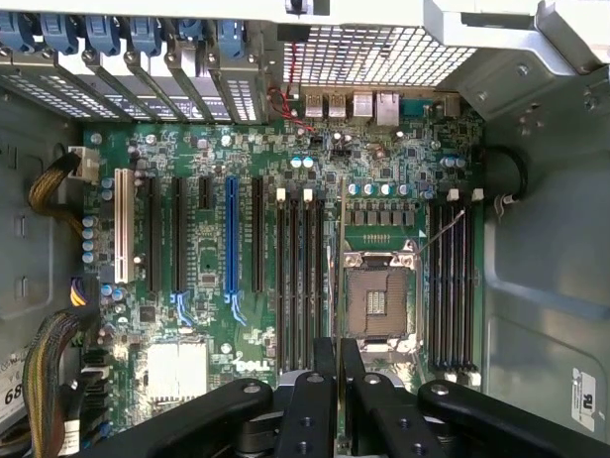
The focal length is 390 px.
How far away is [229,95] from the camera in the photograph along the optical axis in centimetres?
24.1

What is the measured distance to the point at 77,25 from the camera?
0.19 meters

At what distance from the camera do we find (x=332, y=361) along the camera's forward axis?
125 millimetres

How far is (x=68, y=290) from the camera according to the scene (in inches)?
11.42

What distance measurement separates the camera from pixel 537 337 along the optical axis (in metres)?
0.26

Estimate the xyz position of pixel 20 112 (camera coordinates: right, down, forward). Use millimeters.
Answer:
(-178, -73, 241)

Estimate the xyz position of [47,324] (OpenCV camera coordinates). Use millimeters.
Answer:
(-150, 56, 224)

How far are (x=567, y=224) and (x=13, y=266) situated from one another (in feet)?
1.10

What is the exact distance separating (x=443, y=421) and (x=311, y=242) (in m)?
0.22

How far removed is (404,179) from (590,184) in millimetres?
132

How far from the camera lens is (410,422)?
83 millimetres

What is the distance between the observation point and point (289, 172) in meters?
0.31

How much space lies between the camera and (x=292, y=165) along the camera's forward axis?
308 mm

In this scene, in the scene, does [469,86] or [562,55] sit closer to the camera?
[562,55]

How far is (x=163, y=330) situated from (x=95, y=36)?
21.2cm

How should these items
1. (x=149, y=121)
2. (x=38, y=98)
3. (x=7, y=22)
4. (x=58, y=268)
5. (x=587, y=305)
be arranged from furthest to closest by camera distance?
(x=149, y=121)
(x=58, y=268)
(x=38, y=98)
(x=587, y=305)
(x=7, y=22)

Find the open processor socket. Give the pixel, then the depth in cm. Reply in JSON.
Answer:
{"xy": [375, 306], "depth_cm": 31.5}

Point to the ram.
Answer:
(342, 266)

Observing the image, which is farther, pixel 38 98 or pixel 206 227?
pixel 206 227
